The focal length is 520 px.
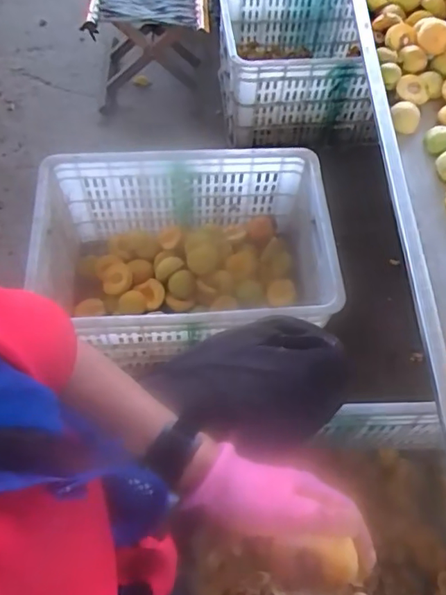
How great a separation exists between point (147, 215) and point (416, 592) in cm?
88.9

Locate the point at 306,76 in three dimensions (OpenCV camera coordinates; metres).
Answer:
(0.196, -0.516, 1.201)

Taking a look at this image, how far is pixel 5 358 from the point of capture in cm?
30.8

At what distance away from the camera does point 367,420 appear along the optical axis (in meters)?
0.819

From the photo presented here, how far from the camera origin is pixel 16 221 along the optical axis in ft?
4.291

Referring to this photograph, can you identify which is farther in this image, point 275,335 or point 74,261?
point 74,261

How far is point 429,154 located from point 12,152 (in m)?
1.050

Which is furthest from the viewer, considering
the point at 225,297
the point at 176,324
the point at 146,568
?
the point at 225,297

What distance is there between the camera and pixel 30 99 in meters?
1.499

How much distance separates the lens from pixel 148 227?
119.0cm

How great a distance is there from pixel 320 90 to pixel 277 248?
0.420 metres

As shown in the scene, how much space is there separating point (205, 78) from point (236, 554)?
133.1 cm

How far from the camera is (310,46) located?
1.502 metres

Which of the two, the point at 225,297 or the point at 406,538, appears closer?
the point at 406,538

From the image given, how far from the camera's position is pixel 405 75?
0.927m

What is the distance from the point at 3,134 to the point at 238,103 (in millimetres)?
658

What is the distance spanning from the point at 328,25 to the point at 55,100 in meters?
0.810

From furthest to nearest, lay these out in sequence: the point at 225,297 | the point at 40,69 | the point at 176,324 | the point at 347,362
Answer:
the point at 40,69
the point at 225,297
the point at 176,324
the point at 347,362

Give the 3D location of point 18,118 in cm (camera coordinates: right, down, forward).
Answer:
(-57.1, -50.1, 145.1)

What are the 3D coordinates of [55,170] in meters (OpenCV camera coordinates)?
(-0.322, -0.244, 1.004)

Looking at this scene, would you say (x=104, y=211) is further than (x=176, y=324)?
Yes

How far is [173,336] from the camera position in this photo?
942mm

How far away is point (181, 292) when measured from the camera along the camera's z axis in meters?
1.115
